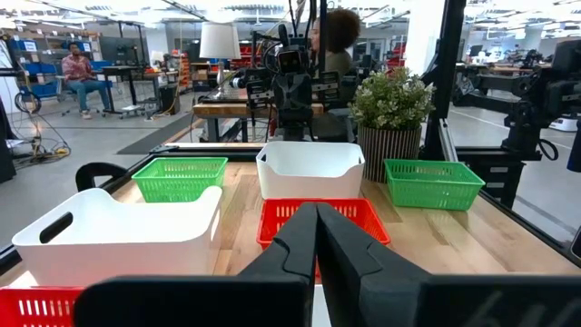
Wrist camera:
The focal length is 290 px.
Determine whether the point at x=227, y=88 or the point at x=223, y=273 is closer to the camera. The point at x=223, y=273
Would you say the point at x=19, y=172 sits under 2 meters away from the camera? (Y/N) N
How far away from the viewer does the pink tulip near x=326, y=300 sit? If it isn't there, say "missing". missing
